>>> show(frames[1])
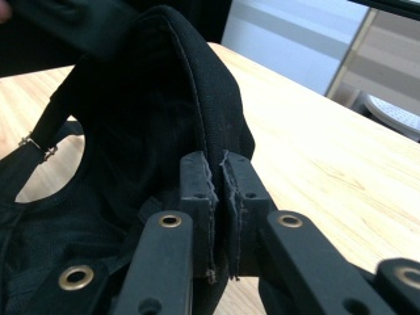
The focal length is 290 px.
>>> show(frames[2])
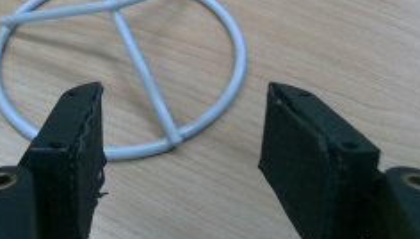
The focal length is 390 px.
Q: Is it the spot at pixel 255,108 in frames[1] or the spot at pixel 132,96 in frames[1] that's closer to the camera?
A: The spot at pixel 132,96 in frames[1] is in front.
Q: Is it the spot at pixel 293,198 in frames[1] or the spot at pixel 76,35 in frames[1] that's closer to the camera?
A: Looks like the spot at pixel 76,35 in frames[1].
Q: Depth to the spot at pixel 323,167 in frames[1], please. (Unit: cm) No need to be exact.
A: I'd estimate 35 cm.
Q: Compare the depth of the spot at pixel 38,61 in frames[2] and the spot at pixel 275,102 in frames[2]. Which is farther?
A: The spot at pixel 38,61 in frames[2], I'd say.
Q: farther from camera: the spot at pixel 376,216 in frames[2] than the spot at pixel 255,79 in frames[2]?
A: No
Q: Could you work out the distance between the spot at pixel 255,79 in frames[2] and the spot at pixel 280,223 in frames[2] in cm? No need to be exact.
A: About 7 cm, straight-line.
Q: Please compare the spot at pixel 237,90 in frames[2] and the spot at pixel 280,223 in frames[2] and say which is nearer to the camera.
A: Should be the spot at pixel 280,223 in frames[2].
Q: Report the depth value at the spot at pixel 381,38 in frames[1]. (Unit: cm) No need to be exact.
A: 124 cm from the camera.
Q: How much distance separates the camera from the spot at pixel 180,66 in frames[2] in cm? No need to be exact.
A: Roughly 20 cm.
